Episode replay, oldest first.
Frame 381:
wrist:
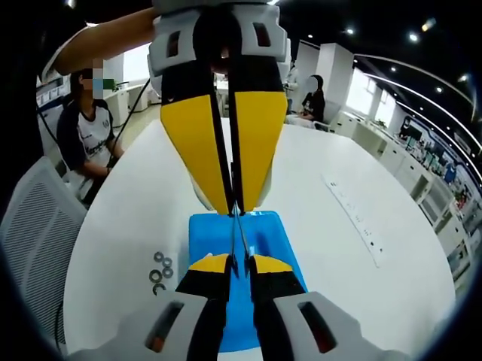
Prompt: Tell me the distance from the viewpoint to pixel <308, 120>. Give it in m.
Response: 1.84

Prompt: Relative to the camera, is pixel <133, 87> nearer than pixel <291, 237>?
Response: no

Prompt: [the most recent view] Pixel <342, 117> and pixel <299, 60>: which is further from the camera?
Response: pixel <299, 60>

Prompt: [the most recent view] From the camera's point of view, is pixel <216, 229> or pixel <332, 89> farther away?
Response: pixel <332, 89>

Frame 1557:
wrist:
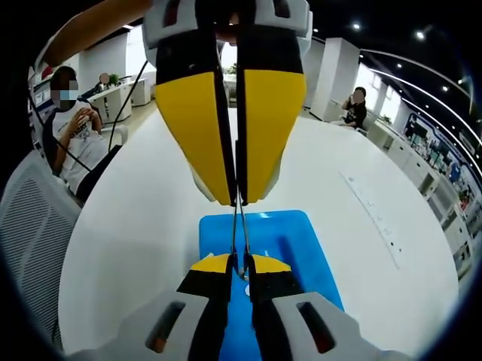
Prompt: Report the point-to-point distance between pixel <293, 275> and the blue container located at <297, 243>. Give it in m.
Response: 0.11

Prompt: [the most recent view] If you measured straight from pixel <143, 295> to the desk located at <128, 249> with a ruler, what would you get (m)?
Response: 0.07

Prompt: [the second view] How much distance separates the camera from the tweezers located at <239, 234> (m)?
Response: 0.18

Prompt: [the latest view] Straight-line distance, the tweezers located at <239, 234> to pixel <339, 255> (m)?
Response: 0.16

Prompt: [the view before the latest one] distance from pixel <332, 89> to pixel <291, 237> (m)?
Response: 4.31

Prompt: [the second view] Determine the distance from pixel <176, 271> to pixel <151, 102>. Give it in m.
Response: 4.65

